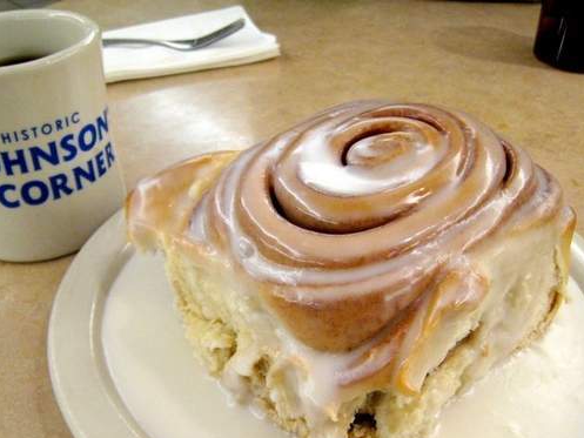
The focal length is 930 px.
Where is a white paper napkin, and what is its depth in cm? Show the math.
Pixel: (187, 60)
Edges: (105, 58), (274, 36)
Size in pixels = sqrt((274 - 105)**2 + (58 - 36)**2) = 170 px
Physical size ~ 10.3 cm
Distance = focal length * physical size / size in pixels = 930 * 10.3 / 170 = 56.3 cm
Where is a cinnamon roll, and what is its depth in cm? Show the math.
Pixel: (358, 267)
Edges: (172, 284), (566, 249)
Size in pixels = sqrt((566 - 172)**2 + (284 - 249)**2) = 396 px
Physical size ~ 12.8 cm
Distance = focal length * physical size / size in pixels = 930 * 12.8 / 396 = 30.1 cm
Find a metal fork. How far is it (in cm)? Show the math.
Pixel: (179, 41)
Edges: (103, 45), (242, 27)
Size in pixels = sqrt((242 - 103)**2 + (45 - 27)**2) = 140 px
Physical size ~ 8.5 cm
Distance = focal length * physical size / size in pixels = 930 * 8.5 / 140 = 56.5 cm
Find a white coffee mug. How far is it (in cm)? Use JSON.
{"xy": [21, 127], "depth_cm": 35.0}
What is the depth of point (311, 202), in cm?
30.5
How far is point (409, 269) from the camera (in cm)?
28.4
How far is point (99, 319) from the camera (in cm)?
34.4
